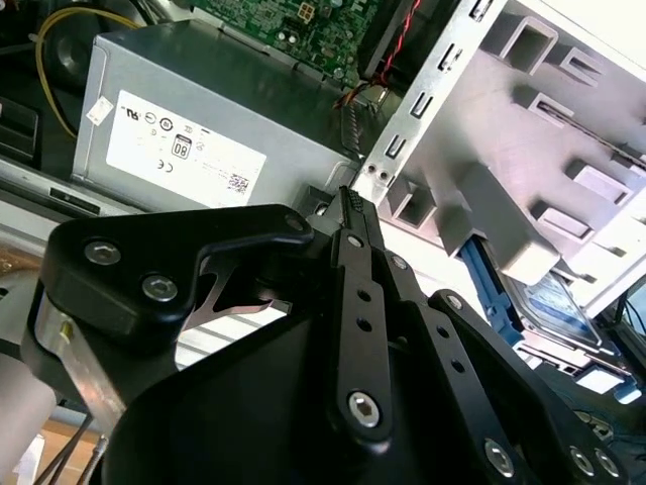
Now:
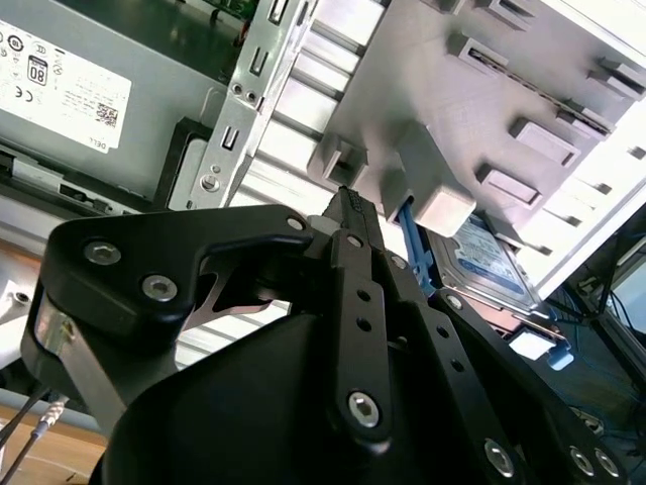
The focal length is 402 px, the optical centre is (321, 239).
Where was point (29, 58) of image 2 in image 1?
[176, 136]
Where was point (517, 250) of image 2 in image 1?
[570, 282]
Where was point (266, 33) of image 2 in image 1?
[407, 124]
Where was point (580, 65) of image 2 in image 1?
[636, 113]
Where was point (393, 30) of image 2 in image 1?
[463, 82]
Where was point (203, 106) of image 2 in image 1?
[329, 177]
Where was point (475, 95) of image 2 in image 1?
[536, 140]
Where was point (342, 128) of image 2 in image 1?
[408, 169]
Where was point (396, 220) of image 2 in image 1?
[458, 256]
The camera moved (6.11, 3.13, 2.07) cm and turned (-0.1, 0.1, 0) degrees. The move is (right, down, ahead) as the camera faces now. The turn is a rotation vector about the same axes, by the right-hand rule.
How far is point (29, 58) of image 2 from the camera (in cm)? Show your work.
Same point in image 1: (176, 136)
Lens distortion: small
Without the rotation = (176, 136) rotated by (0.1, -0.1, 0) degrees = (175, 135)
Shift in x = 175 − 29 = 146 px
Pixels from centre = 175 − 321 = -146 px
Depth = (focal length × move right − pixels from centre × move ahead) ÷ shift = (402 × 6.11 − (-146) × 2.07) ÷ 146 = (2456.22 − (-302.22)) ÷ 146 = 2758.44 ÷ 146 = 18.9 cm
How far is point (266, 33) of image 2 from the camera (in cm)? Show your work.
Same point in image 1: (407, 124)
Lens distortion: small
Without the rotation = (407, 124) rotated by (0.1, -0.1, 0) degrees = (406, 123)
Shift in x = 406 − 266 = 140 px
Pixels from centre = 406 − 321 = 85 px
Depth = (focal length × move right − pixels from centre × move ahead) ÷ shift = (402 × 6.11 − 85 × 2.07) ÷ 140 = (2456.22 − 175.95) ÷ 140 = 2280.27 ÷ 140 = 16.3 cm
